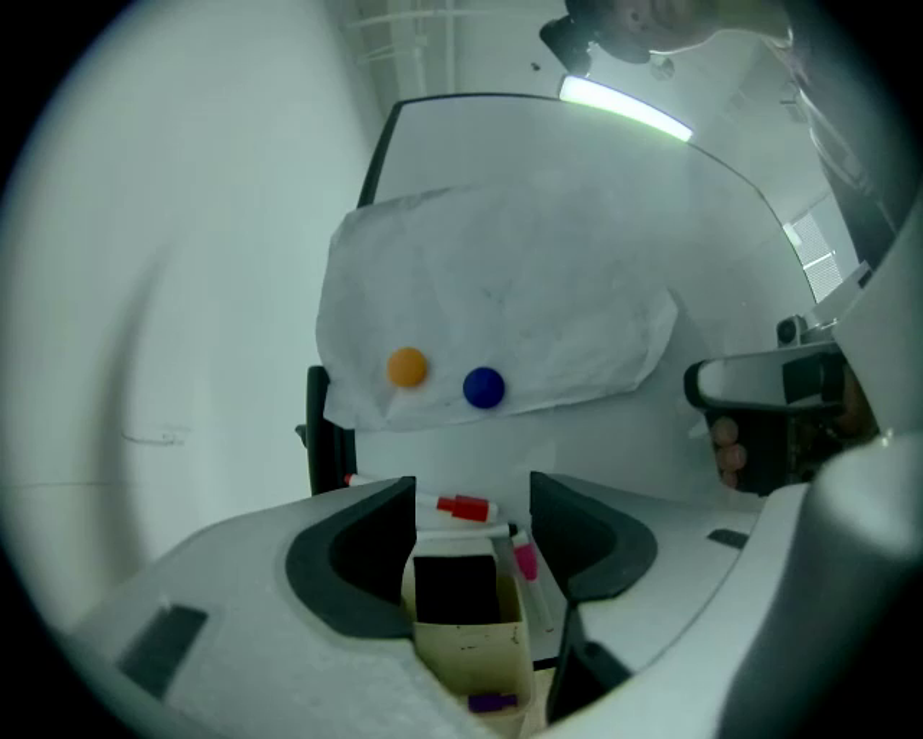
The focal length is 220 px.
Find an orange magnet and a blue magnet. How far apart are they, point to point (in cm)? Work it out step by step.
Orange magnet: pixel (407, 367), depth ≈ 15.8 cm
Blue magnet: pixel (483, 386), depth ≈ 15.0 cm
Offset in the image plane ≈ 5.7 cm
Depth offset = 15.8 − 15.0 = 0.8 cm
Straight-line distance = √(offset in the image plane² + depth offset²) = √(5.7² + 0.8²) = 5.8 cm
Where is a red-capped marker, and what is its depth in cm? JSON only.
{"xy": [463, 505], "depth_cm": 13.6}
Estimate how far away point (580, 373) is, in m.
0.15
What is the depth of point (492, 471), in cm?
14.7
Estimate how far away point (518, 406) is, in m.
0.15
